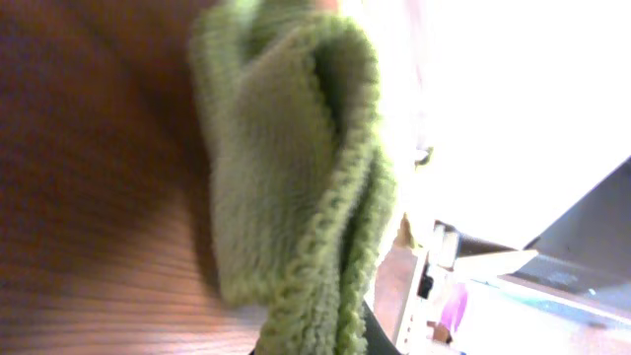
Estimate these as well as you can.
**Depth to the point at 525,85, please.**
53.4 centimeters.

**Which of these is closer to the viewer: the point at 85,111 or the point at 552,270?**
The point at 85,111.

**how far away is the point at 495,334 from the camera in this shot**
244.3 centimeters.

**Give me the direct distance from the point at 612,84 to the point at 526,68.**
12.4 centimeters.

